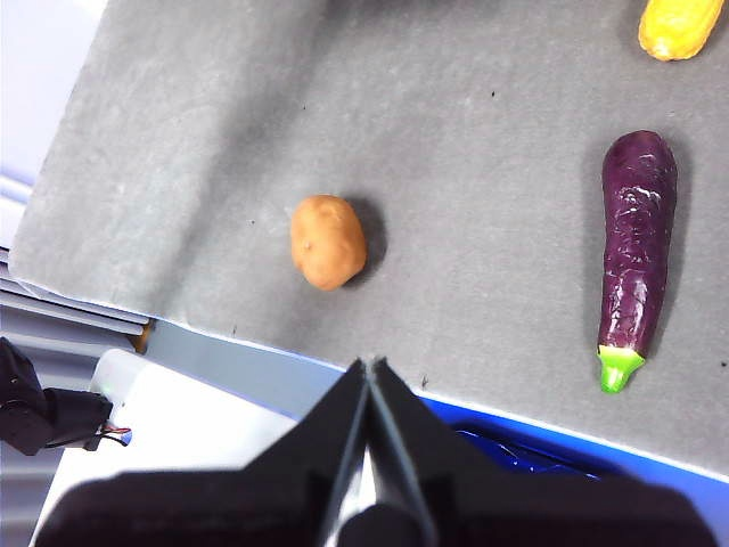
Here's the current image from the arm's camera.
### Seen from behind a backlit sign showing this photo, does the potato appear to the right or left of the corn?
right

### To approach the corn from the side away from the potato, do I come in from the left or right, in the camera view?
right

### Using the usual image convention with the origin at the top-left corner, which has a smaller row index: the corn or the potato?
the corn

